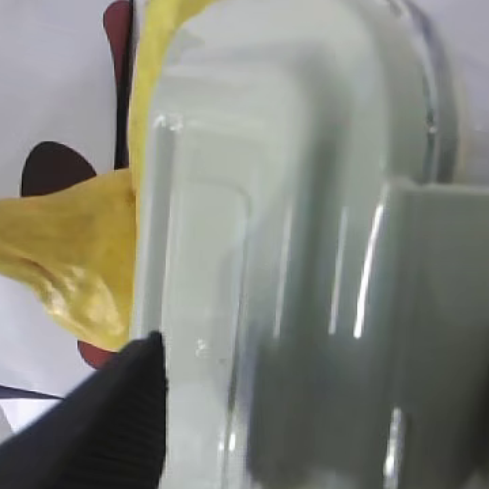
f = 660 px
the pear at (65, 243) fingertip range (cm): 16.3
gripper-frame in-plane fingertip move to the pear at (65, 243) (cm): left: 9.6, then down: 3.2
